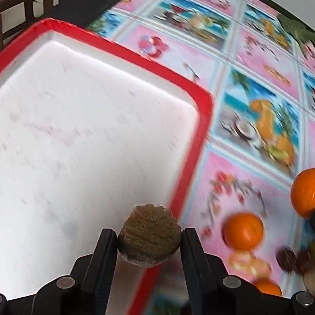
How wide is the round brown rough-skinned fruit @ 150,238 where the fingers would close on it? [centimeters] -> 2.9 centimeters
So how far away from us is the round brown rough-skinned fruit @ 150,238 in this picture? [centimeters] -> 11.1 centimeters
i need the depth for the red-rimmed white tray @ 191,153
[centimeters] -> 22.4 centimeters
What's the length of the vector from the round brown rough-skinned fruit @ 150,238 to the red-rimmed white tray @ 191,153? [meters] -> 0.128 meters
